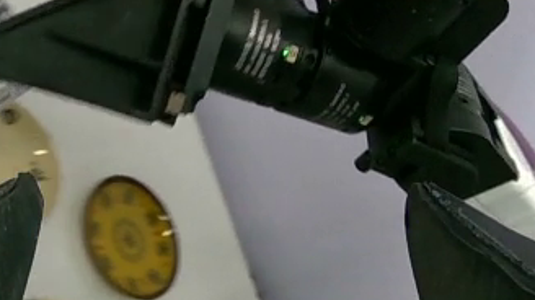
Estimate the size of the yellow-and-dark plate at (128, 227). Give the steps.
Actual size ≈ 14.7 cm
Opposite edges: (102, 183), (159, 295)
Apparent size = √((159 - 102)² + (295 - 183)²) = 126 px
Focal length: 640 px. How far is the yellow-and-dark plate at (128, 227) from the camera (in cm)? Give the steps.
Distance = focal length · actual size / apparent size = 640 · 14.7 / 126 = 74.7 cm
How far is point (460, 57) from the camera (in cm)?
31.8
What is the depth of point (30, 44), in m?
0.26
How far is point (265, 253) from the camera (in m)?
0.99
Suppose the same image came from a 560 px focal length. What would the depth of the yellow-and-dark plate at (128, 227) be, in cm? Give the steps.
Distance = focal length · actual size / apparent size = 560 · 14.7 / 126 = 65.3 cm
